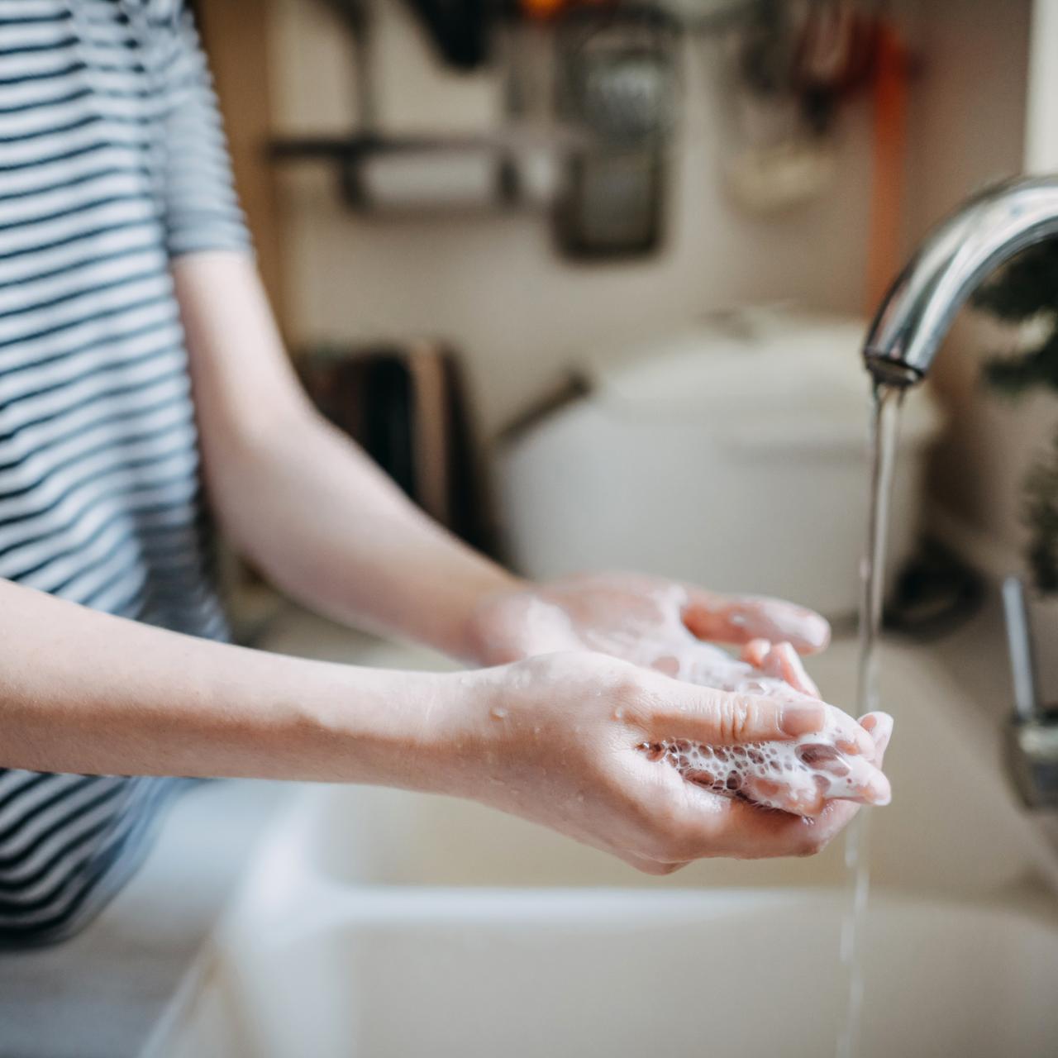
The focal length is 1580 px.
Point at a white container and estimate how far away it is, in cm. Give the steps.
Pixel: (717, 464)
Endpoints: (498, 490), (933, 436)
Span in the image = √((933 - 498)² + (490 - 436)²) = 438 px
Physical span ≈ 32.0 cm
Distance = focal length × physical span / span in the image = 1580 × 32.0 / 438 = 115.4 cm
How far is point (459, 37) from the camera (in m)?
1.342
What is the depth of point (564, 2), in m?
1.323
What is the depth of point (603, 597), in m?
0.742
